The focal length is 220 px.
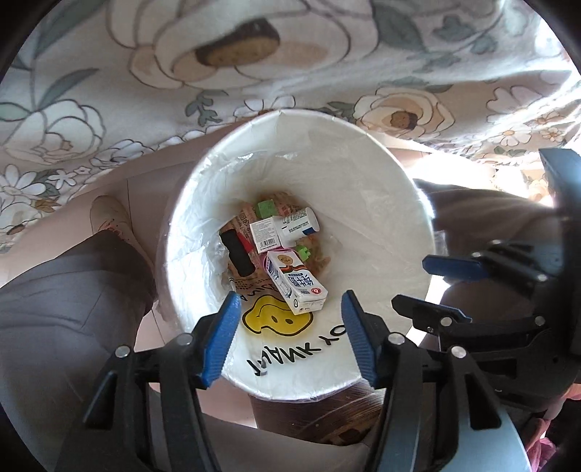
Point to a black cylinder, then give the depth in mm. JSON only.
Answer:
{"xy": [238, 252], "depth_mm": 389}

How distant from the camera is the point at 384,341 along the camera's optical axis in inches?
2.92

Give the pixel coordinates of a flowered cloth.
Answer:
(109, 91)

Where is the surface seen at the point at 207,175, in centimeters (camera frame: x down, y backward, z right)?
(-4.8, -14.8, -6.2)

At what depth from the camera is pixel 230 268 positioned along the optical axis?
0.39 meters

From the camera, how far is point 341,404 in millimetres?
235

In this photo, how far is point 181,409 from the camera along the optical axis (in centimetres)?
4.3

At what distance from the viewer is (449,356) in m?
0.06

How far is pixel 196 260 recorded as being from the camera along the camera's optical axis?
7.03 inches

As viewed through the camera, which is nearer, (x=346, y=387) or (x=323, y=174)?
(x=346, y=387)

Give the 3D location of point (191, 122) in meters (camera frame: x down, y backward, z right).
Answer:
(-0.080, -0.122, -0.068)

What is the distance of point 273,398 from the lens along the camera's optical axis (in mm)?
158

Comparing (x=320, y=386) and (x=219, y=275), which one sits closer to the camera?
(x=320, y=386)

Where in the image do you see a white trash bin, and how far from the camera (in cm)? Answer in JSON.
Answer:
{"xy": [381, 203], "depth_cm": 23.3}

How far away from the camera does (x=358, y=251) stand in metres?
0.32

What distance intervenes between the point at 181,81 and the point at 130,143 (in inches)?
2.56

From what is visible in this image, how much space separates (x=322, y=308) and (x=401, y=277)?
0.426 ft

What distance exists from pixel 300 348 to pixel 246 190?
226mm

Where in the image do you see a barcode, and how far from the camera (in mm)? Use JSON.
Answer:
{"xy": [264, 232], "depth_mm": 389}

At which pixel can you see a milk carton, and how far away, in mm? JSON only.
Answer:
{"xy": [298, 287], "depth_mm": 311}

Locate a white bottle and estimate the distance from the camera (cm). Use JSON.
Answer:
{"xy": [300, 225], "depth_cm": 37.8}

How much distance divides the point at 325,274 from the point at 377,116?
0.28 m

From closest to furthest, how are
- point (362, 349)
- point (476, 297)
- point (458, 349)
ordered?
point (458, 349) → point (362, 349) → point (476, 297)
